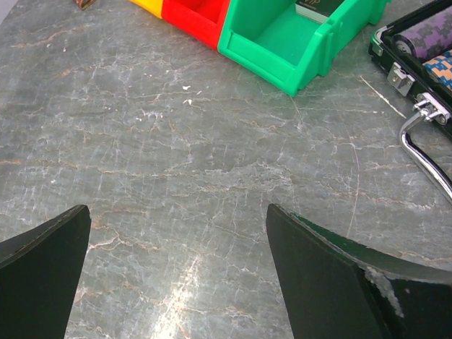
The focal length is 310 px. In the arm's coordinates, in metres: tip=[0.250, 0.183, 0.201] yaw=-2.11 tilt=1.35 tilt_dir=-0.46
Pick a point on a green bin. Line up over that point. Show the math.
Green bin: at (284, 46)
Going straight down, the gripper lands at: (241, 270)
Gap right in the image ~ 0.079 m
Gap up in the image ~ 0.267 m
Image right, in the arm's axes = (cos(yaw), sin(yaw)) = (cos(-2.11), sin(-2.11)) = (-0.513, -0.858)
Image up, in the arm's axes = (-sin(yaw), cos(yaw)) = (0.858, -0.513)
Move = gap right * image right + gap up * image up = 0.079 * (-0.513, -0.858) + 0.267 * (0.858, -0.513) = (0.189, -0.205) m
Goal = tip + move = (0.250, 0.183) + (0.189, -0.205) = (0.439, -0.022) m
Length of the move = sqrt(0.189**2 + (-0.205)**2) = 0.279 m
Lined up before the move (within 0.02 m)? 0.279 >= 0.02, so no
